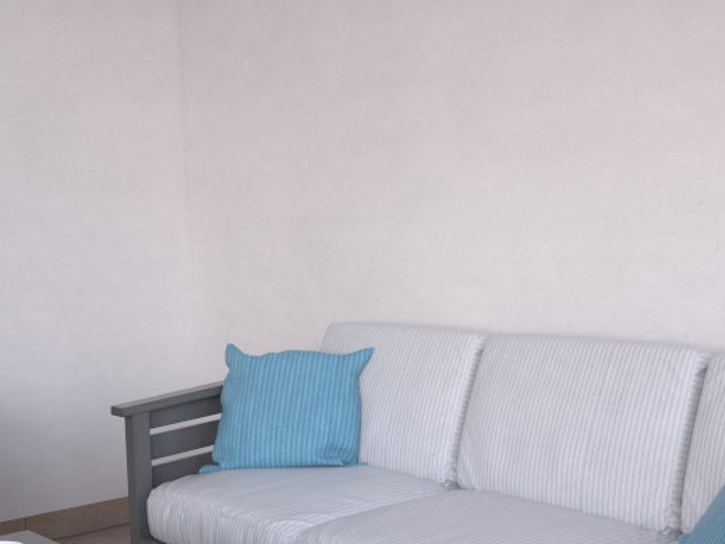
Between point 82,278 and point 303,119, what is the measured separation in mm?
1014

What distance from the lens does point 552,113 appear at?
3.15m

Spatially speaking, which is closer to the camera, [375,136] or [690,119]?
[690,119]

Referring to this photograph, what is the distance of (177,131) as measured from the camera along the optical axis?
459cm

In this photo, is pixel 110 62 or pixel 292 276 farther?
pixel 110 62

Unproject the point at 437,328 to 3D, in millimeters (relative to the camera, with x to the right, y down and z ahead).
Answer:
(198, 149, 3309)

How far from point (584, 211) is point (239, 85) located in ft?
5.33

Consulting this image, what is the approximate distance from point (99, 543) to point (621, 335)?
209cm

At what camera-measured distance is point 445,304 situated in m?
3.53

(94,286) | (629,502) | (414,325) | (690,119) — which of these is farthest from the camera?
(94,286)

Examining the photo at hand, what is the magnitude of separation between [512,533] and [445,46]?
1465 mm

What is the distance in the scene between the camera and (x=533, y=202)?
3232 millimetres

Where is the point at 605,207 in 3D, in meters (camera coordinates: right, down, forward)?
(0.60, -0.16, 3.04)

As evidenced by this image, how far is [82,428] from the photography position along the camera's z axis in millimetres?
4373

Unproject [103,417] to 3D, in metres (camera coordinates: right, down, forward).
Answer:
(-0.92, 0.52, 4.42)

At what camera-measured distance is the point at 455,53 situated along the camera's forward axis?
3419 millimetres

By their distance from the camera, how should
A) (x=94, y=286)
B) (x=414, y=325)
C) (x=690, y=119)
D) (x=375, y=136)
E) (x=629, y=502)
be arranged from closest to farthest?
(x=629, y=502)
(x=690, y=119)
(x=414, y=325)
(x=375, y=136)
(x=94, y=286)

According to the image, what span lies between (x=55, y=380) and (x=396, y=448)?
1.57 m

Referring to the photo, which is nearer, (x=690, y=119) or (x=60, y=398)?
(x=690, y=119)

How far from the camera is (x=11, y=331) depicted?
4.20m

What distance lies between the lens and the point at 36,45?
424 centimetres

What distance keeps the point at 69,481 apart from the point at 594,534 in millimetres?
2340

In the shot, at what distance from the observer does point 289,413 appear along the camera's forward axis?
333 cm
